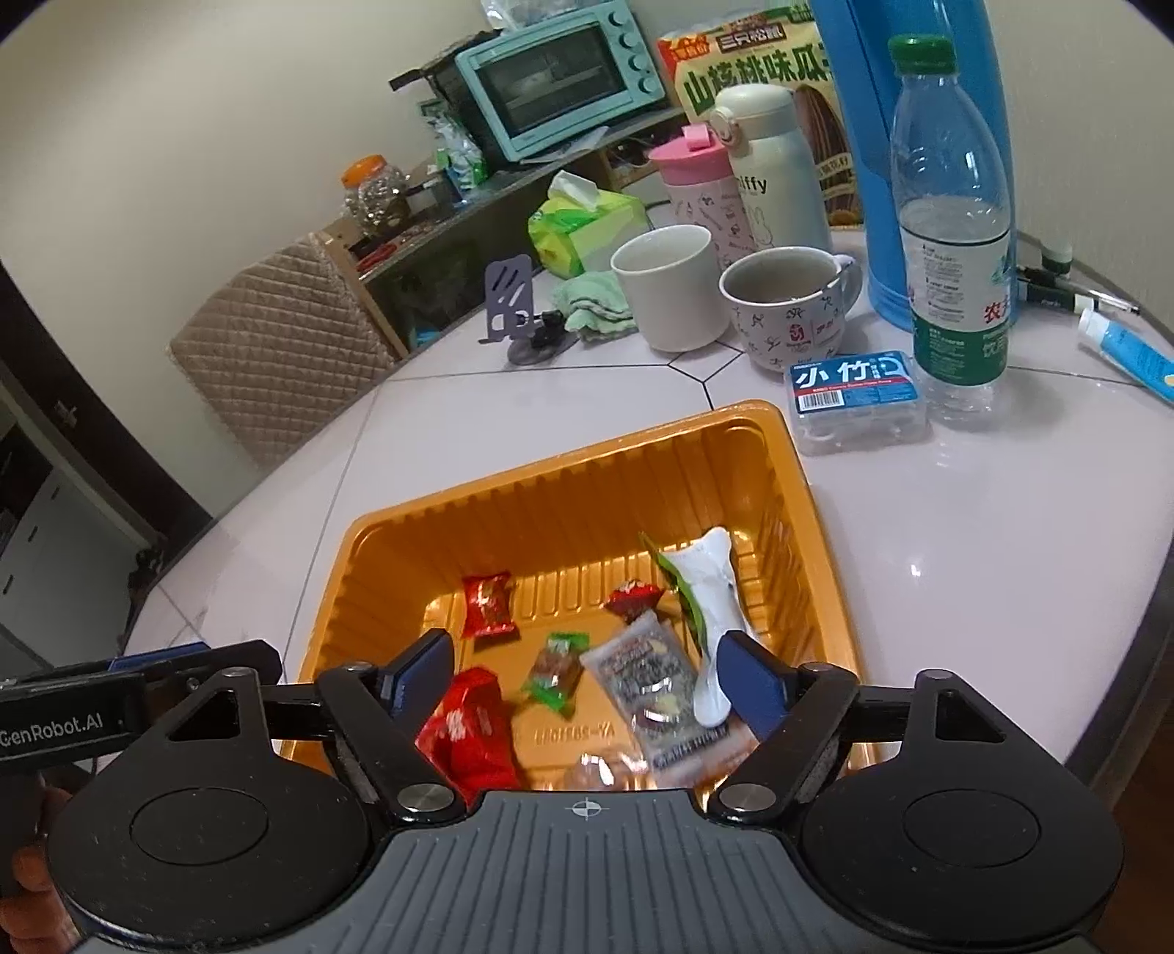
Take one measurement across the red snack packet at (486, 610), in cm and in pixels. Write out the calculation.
True span: about 3.7 cm
Edge pixels: (484, 576), (489, 636)
Apparent span = sqrt((489 - 484)^2 + (636 - 576)^2) = 60 px
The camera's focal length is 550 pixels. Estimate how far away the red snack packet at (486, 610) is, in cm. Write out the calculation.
Distance = focal length * true span / apparent span = 550 * 3.7 / 60 = 33.9 cm
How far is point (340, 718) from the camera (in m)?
0.07
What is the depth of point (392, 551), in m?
0.34
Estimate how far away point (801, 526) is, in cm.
21.5
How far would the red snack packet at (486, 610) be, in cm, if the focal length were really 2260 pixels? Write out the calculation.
Distance = focal length * true span / apparent span = 2260 * 3.7 / 60 = 139.4 cm
